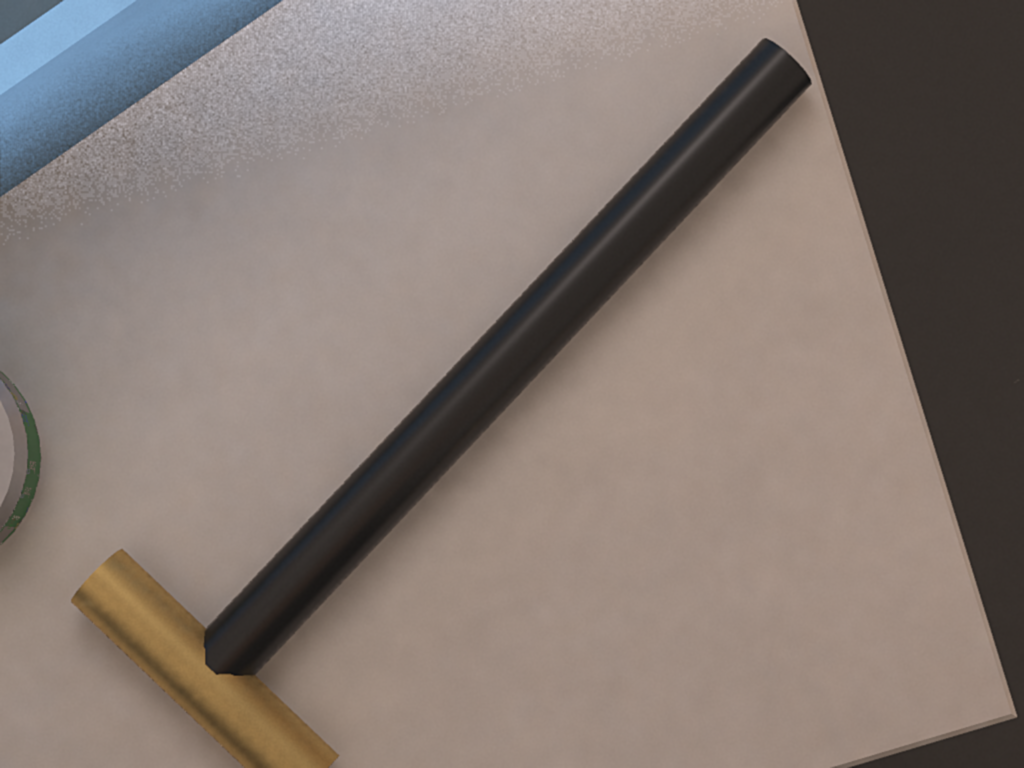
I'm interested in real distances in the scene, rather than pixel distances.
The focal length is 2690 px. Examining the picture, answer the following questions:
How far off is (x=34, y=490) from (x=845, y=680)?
12.12 inches

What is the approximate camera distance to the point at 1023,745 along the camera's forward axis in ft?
5.28

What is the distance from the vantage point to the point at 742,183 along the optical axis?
1.01 m

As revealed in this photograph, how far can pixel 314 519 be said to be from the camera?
0.98 meters

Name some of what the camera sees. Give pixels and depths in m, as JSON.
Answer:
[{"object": "hammer", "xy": [424, 441], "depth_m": 0.976}]

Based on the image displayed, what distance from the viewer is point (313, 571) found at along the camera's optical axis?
3.191 feet

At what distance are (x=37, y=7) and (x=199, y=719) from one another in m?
0.27

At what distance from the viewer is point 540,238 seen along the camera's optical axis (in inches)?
39.63

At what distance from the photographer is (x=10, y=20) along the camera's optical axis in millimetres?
1012

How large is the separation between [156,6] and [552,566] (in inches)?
9.95

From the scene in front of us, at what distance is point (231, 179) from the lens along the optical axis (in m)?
1.01

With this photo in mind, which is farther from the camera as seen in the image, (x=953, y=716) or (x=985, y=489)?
(x=985, y=489)

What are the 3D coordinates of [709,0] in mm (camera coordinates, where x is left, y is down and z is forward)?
(-74, -144, 1013)

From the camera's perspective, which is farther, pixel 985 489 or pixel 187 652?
pixel 985 489

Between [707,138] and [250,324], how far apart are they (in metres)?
0.18

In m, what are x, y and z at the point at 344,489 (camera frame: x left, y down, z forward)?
(0.061, 0.038, 0.980)

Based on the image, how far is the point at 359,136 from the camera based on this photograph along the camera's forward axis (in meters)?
1.01
